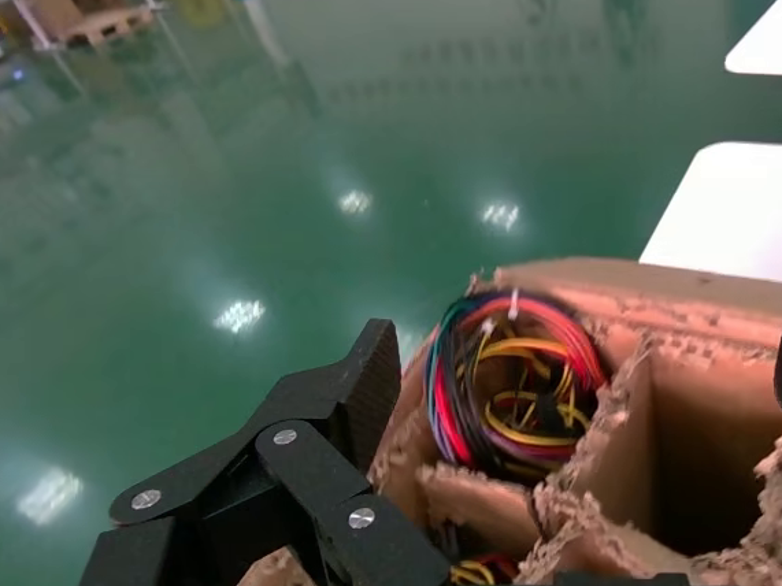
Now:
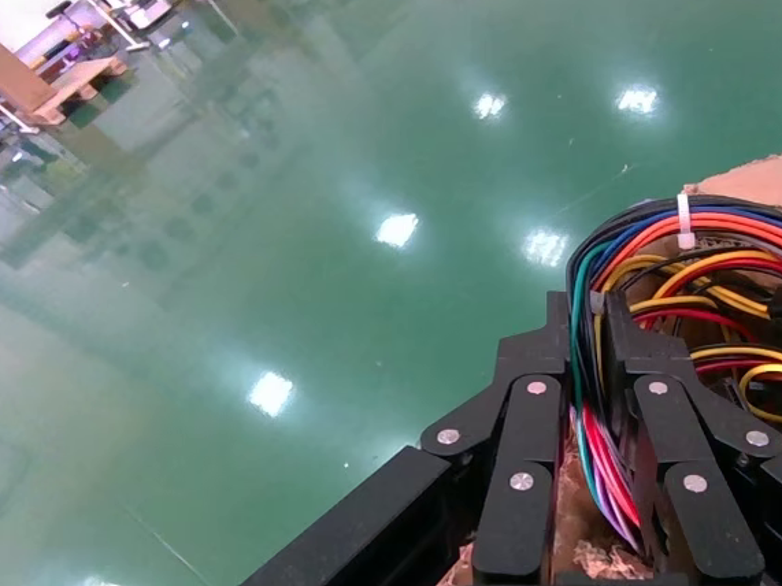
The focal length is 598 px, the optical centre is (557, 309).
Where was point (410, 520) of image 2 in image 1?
on the gripper
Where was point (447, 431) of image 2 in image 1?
on the gripper
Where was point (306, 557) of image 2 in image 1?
on the gripper
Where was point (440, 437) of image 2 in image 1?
on the gripper
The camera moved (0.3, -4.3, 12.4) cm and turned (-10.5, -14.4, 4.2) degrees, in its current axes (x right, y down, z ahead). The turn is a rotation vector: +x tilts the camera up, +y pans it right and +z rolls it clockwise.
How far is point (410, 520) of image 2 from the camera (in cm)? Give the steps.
Same point in image 1: it moves with the camera, so can't triangulate
Depth by eye ≈ 9.3 cm
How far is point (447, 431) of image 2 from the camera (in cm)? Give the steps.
Same point in image 1: it moves with the camera, so can't triangulate
Depth by eye ≈ 11.0 cm
